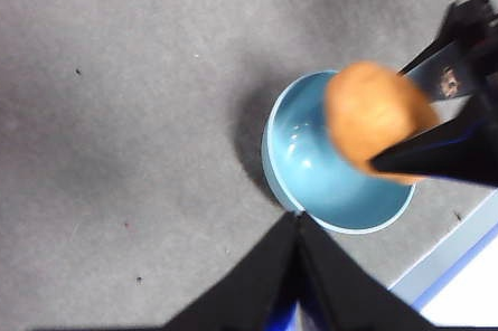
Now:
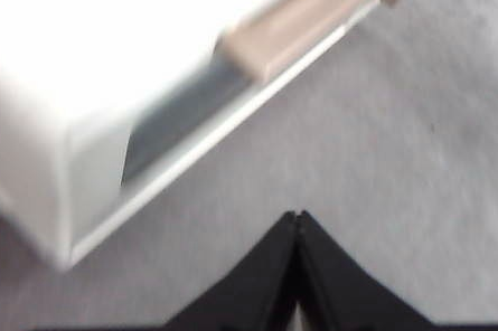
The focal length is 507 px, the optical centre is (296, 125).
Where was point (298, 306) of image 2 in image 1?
on the gripper
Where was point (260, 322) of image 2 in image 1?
on the gripper
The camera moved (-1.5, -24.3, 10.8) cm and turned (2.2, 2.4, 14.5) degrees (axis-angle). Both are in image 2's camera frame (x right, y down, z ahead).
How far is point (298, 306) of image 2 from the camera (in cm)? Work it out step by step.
In image 1: it moves with the camera, so can't triangulate
Depth: about 12.0 cm
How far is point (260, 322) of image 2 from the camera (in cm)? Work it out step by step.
In image 1: it moves with the camera, so can't triangulate
Depth: about 8.0 cm
